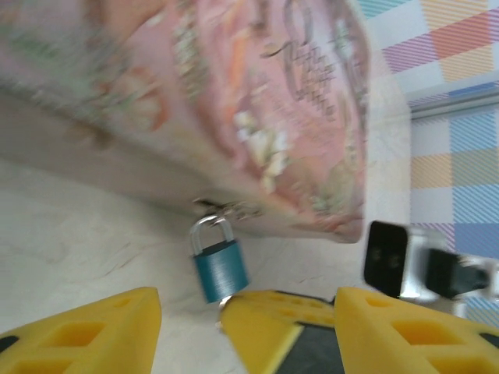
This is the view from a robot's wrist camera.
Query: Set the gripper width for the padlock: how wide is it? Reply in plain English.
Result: The span of the padlock from edge to edge is 2.3 cm.
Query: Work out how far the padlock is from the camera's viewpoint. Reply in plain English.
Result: The camera depth at the padlock is 14.8 cm.
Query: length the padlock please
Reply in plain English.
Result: At full length, the padlock measures close to 4.0 cm.
